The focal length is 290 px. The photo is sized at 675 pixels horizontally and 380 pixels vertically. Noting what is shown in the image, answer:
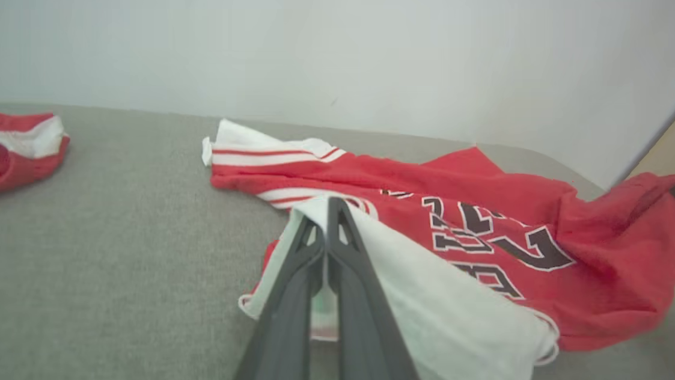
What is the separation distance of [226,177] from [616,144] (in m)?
1.334

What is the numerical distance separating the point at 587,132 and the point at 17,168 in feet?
4.180

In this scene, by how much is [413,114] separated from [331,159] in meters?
0.443

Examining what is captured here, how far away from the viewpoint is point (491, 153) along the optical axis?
0.555 metres

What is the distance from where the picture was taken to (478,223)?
27.4 centimetres

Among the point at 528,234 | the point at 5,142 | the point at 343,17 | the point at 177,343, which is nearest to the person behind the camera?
the point at 177,343

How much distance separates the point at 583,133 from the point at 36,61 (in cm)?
134.5

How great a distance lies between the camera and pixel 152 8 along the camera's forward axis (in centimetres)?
42.5

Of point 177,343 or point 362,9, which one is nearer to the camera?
point 177,343

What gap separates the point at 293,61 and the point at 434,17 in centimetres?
29.5

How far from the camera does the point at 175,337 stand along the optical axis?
14.8cm

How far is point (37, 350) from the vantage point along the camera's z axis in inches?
4.93

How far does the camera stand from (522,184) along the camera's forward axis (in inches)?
12.72

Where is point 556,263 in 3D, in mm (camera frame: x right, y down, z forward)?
(199, 67, 265)

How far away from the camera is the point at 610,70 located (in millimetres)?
813

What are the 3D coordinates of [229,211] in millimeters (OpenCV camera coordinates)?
(-88, 17, 230)

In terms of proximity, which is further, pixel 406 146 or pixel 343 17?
pixel 343 17

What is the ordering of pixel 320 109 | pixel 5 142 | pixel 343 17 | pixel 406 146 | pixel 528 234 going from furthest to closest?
pixel 320 109 > pixel 343 17 > pixel 406 146 > pixel 528 234 > pixel 5 142

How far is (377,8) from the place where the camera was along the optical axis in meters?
0.538

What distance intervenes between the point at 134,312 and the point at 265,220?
0.108 metres

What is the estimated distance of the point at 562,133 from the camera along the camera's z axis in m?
0.892

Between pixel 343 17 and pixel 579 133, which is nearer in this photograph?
pixel 343 17

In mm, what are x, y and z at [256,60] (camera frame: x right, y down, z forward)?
(-145, -234, 516)
